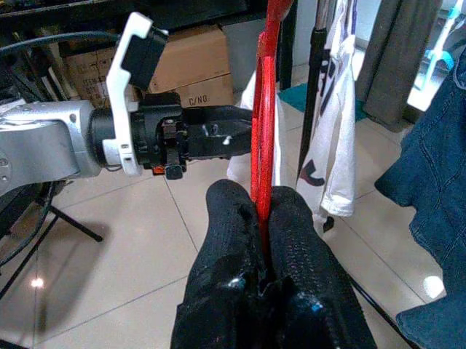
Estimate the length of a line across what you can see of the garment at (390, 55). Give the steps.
Physical span ≈ 23.1 cm
Endpoints: (367, 47), (419, 65)
Apparent span = √((419 − 367)² + (65 − 47)²) = 55 px
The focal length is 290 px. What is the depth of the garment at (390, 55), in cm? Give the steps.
Distance = focal length × physical span ÷ apparent span = 290 × 23.1 ÷ 55 = 121.8 cm
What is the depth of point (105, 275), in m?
0.977
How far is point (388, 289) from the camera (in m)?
0.868
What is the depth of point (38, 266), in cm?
103.7
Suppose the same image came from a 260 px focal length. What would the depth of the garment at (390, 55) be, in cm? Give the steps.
Distance = focal length × physical span ÷ apparent span = 260 × 23.1 ÷ 55 = 109.2 cm
